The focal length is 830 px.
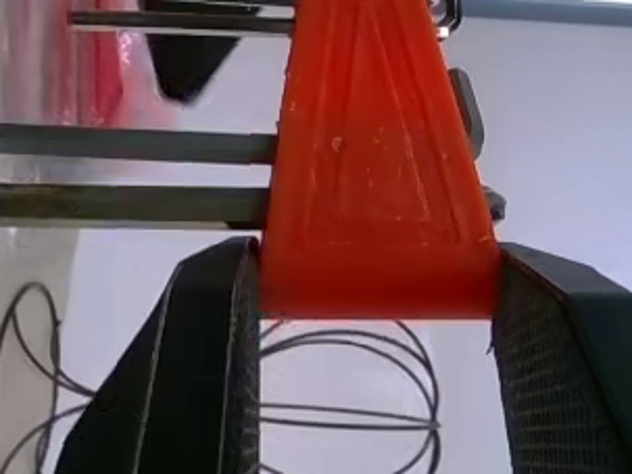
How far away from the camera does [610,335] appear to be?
0.074 meters

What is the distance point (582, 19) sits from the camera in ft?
3.034

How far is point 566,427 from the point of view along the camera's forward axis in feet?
0.245

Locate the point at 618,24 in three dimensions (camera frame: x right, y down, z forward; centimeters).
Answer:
(33.0, -23.4, 92.6)

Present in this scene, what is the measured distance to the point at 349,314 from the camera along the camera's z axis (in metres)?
0.097

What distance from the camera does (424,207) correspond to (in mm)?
100

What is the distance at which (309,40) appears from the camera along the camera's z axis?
0.120 metres

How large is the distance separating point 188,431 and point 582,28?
912 mm

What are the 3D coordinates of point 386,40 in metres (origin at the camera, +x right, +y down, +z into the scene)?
(0.010, -0.029, 0.122)

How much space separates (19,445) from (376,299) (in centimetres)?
46.5

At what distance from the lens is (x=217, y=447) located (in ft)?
0.208

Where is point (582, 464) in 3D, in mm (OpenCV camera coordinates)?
(22, 19, 71)

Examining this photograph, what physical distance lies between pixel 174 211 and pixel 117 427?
0.045 meters

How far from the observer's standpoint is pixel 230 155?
0.121 meters

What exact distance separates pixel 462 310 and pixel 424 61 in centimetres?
4.1

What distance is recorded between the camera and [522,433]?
0.283ft

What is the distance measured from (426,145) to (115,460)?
0.199ft
